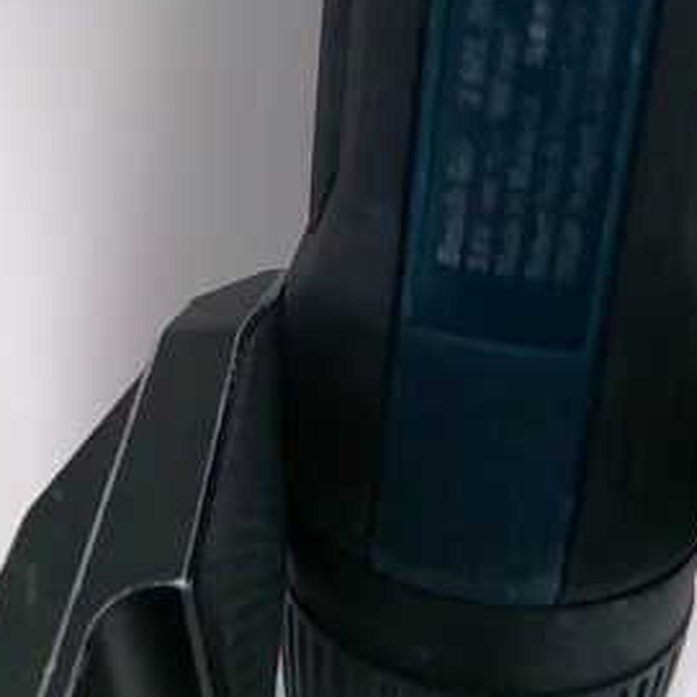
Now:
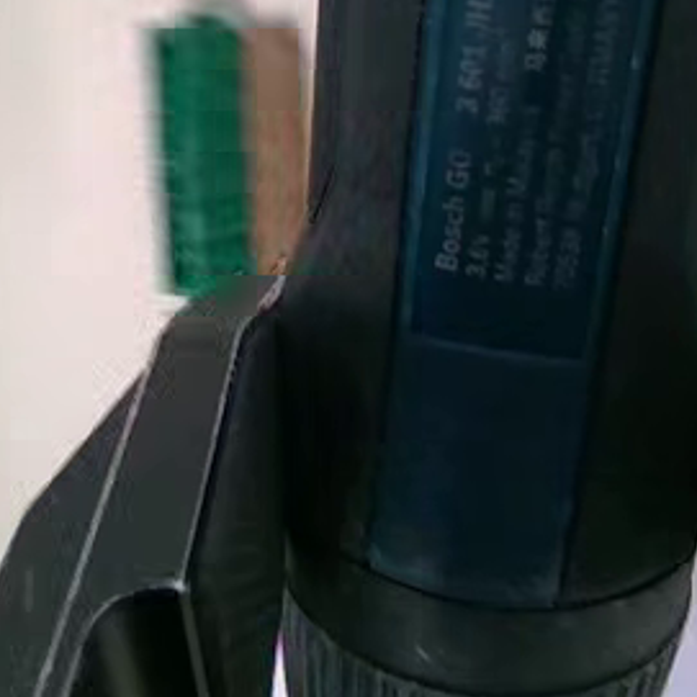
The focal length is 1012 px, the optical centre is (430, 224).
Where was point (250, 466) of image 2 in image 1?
on the gripper
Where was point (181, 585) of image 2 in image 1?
on the gripper
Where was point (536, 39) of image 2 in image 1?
moved
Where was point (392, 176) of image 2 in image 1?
on the gripper
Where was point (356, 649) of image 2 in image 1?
on the gripper
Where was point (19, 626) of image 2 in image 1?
on the gripper
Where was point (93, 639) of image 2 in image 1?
on the gripper
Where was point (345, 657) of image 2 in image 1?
on the gripper
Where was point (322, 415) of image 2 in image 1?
on the gripper
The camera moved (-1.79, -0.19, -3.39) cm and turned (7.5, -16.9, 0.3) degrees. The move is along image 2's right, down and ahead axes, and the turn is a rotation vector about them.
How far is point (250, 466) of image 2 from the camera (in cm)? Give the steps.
In image 1: it moves with the camera, so can't triangulate
Estimated depth ~ 7.2 cm
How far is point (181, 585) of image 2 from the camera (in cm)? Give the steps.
In image 1: it moves with the camera, so can't triangulate
Estimated depth ~ 5.8 cm
